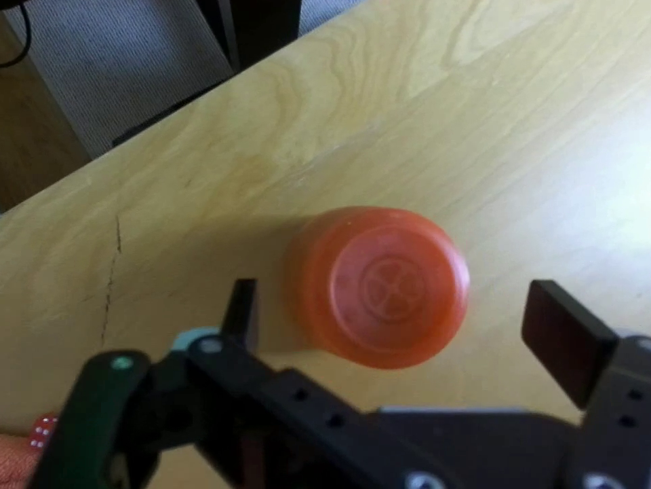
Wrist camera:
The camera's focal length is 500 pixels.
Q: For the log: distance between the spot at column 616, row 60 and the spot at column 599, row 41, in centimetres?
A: 1.5 centimeters
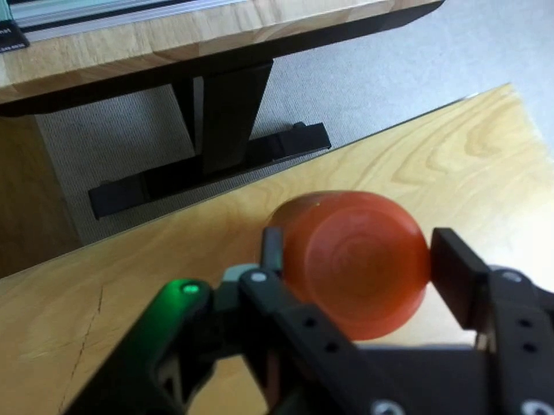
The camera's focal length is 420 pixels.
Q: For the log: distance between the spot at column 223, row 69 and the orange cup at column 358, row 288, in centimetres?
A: 44.5 centimeters
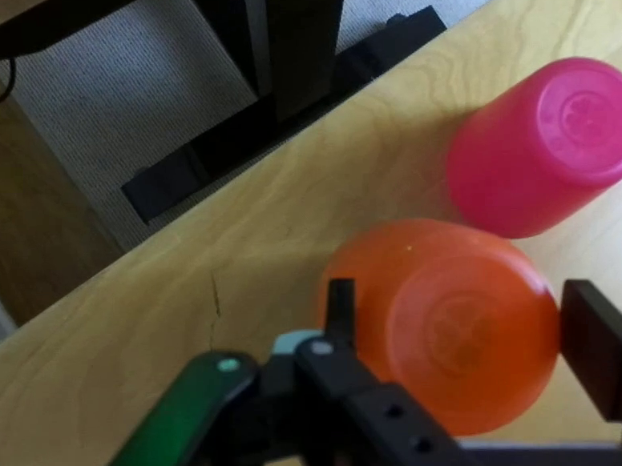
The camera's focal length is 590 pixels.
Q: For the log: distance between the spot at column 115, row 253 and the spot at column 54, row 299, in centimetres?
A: 13.3 centimeters
